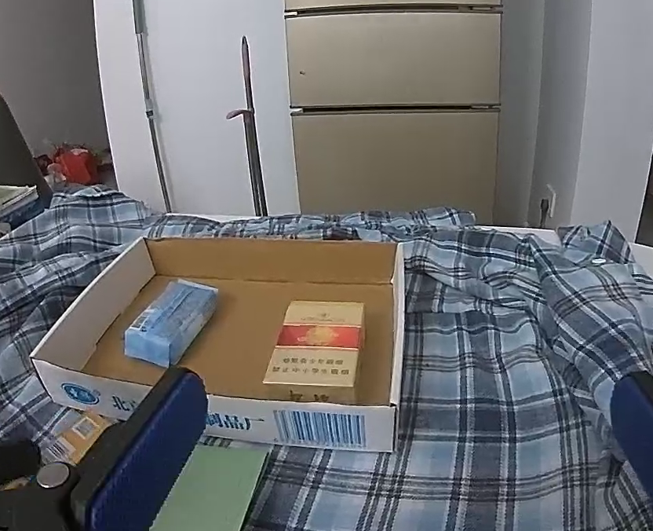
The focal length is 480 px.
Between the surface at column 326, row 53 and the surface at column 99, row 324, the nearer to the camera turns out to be the surface at column 99, row 324.
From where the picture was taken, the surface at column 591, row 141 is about 1.146 metres away.
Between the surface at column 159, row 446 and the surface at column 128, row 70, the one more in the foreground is the surface at column 159, row 446.
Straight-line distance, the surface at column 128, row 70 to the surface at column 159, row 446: 1.924 metres.
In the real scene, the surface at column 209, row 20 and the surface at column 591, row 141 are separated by 1.338 metres, point to point.
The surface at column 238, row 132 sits 1.740 metres from the camera.
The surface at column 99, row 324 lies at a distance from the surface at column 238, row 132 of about 1.493 metres.
